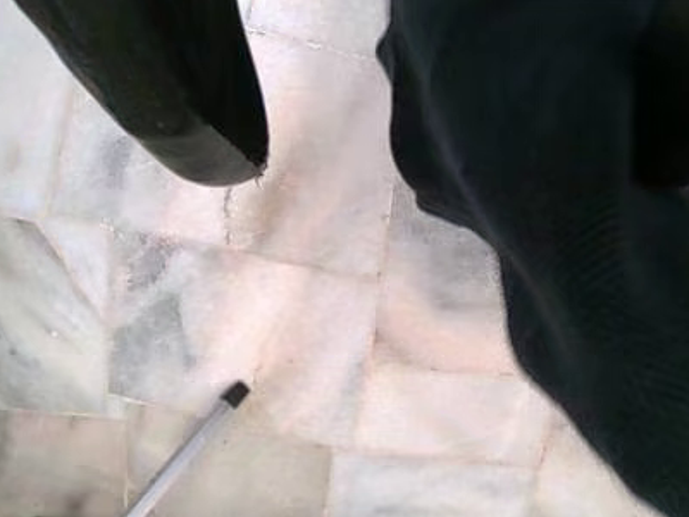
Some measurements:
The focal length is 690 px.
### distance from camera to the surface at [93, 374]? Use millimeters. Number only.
1008

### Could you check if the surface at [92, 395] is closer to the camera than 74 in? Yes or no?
yes

